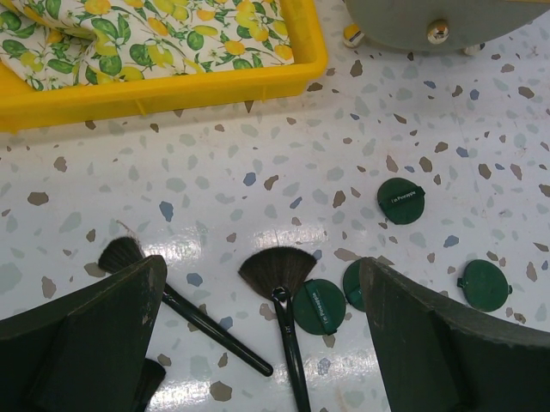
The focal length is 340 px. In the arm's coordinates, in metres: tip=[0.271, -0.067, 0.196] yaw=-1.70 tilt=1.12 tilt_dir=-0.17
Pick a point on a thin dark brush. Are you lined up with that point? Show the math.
Thin dark brush: at (278, 266)
Where the gripper would land if it went straight down: (254, 284)
Gap right in the picture ≈ 0.022 m
Gap up in the picture ≈ 0.016 m
Picture right, in the arm's axes = (cos(yaw), sin(yaw)) = (cos(-1.70), sin(-1.70)) = (-0.129, -0.992)
Picture up, in the arm's axes = (-sin(yaw), cos(yaw)) = (0.992, -0.129)
Move = gap right × picture right + gap up × picture up = 0.022 × (-0.129, -0.992) + 0.016 × (0.992, -0.129) = (0.013, -0.024) m
Target = tip + move = (0.271, -0.067) + (0.013, -0.024) = (0.284, -0.091) m
Distance to move = √(0.013² + (-0.024)²) = 0.027 m
Lined up (within 0.02 m)? 0.027 ≥ 0.02, so no
